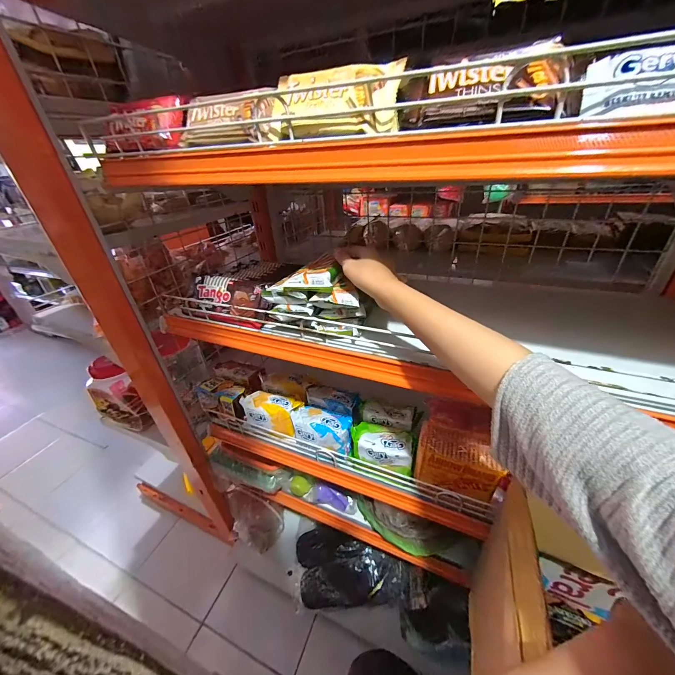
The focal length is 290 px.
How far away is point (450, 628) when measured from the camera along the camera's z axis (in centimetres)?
71.3

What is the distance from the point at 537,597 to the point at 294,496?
0.580m

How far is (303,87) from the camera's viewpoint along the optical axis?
30.5 cm

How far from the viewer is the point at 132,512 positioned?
1.215 m

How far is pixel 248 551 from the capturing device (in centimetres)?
94.8

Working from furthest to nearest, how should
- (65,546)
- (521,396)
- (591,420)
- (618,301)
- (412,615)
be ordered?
(65,546) → (412,615) → (618,301) → (521,396) → (591,420)

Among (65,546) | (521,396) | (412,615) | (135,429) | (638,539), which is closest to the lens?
(638,539)

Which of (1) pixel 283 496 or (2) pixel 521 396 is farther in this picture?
(1) pixel 283 496

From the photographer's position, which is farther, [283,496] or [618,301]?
[283,496]

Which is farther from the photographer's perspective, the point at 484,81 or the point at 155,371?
the point at 155,371

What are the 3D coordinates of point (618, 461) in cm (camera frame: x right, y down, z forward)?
(17.0, 7.5, 17.6)

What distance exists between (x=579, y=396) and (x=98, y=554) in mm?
1512

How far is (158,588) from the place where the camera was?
95.9 centimetres

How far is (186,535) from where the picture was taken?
3.462ft

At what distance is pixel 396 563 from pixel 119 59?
124.1 cm

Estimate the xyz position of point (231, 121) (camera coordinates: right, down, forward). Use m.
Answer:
(-0.125, -0.253, 0.342)

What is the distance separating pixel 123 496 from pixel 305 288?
1.423m

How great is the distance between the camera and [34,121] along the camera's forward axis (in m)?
0.388

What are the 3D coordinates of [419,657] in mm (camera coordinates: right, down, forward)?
(199, 773, 704)

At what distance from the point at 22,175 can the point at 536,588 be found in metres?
0.827

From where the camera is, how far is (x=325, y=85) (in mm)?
297

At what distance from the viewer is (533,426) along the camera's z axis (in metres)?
0.217
